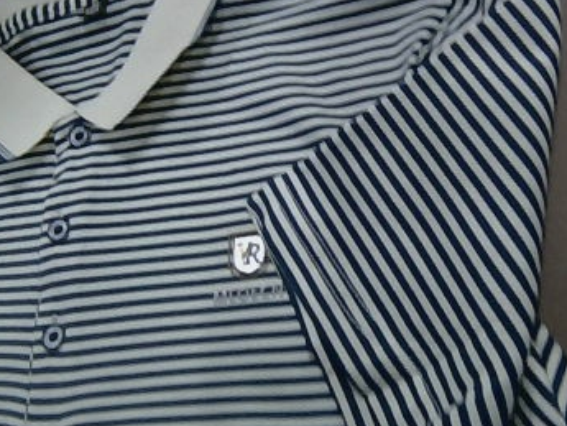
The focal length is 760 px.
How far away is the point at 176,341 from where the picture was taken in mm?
318

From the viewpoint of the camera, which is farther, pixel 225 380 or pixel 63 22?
pixel 63 22

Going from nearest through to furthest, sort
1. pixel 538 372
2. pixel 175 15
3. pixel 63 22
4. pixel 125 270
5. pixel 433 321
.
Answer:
pixel 538 372
pixel 433 321
pixel 125 270
pixel 175 15
pixel 63 22

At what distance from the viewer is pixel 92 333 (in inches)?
13.27

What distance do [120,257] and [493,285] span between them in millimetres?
169

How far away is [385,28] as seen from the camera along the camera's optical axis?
1.073 ft

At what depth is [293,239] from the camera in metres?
0.305

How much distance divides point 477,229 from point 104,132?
195mm

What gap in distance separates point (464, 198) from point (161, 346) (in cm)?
13.9

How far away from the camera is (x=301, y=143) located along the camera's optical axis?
0.324 m

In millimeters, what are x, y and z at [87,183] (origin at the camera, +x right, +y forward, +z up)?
(-91, 366, 14)

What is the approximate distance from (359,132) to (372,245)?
0.161 feet

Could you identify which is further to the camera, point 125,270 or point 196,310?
point 125,270

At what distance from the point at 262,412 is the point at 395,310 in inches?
2.56

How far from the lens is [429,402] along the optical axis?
0.834ft

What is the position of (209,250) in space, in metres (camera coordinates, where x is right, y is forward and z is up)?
(-0.031, 0.327, -0.016)

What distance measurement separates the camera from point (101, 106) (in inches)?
14.73

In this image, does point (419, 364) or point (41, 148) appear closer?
point (419, 364)

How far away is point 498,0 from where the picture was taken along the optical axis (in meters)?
0.291

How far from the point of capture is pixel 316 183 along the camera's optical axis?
312 millimetres

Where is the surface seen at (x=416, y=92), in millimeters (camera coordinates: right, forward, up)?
(53, 299, 48)

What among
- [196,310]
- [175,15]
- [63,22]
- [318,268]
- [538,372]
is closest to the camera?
[538,372]

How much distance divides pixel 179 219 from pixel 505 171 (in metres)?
0.146
